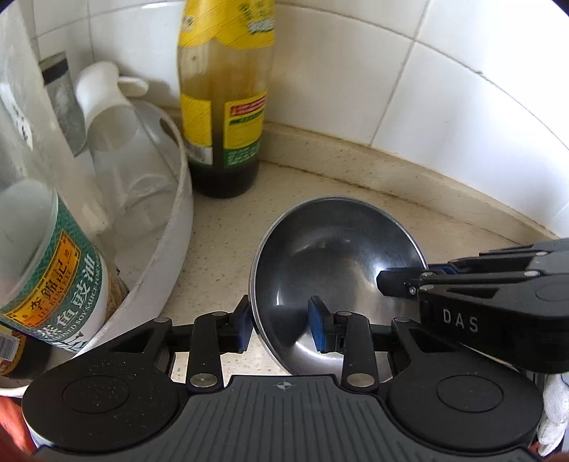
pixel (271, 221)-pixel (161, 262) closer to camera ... Pixel (161, 262)
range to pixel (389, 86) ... 192 millimetres
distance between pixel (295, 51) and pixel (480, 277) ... 212 millimetres
